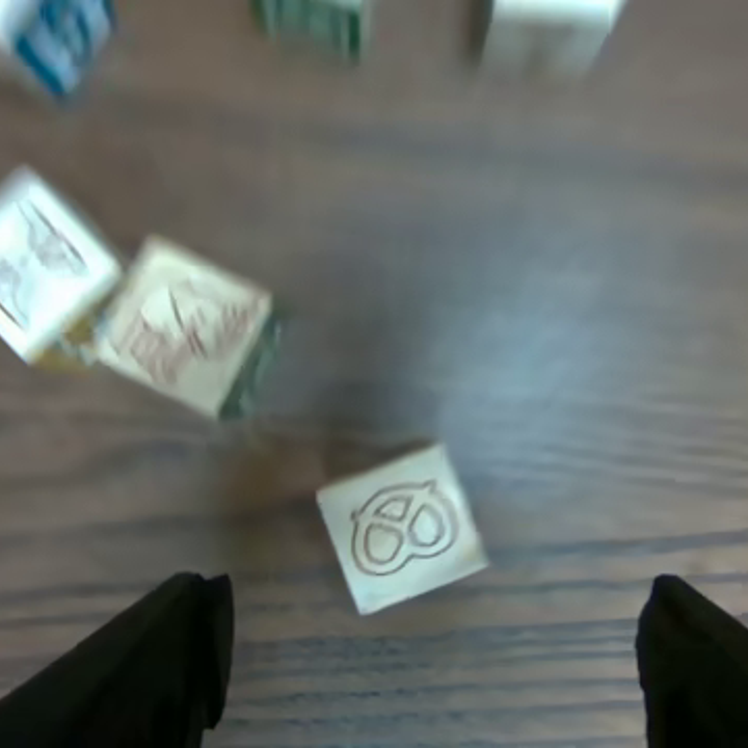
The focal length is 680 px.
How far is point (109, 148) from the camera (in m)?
0.181
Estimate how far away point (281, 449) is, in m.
0.177
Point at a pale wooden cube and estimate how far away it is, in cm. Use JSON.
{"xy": [23, 258], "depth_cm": 14.7}
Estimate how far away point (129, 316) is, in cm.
14.7
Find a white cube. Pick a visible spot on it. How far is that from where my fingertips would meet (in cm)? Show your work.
Where the fingertips would meet: at (404, 614), depth ≈ 9.5 cm
White cube: at (397, 518), depth ≈ 14.6 cm
Forward = object depth - fingertip depth = 14.6 - 9.5 = 5.1 cm
Right of the fingertips ≈ -0.2 cm
Down from the fingertips ≈ -0.3 cm
Distance = sqrt(forward^2 + right^2 + down^2) = sqrt(5.1^2 + (-0.2)^2 + (-0.3)^2) = 5.1 cm
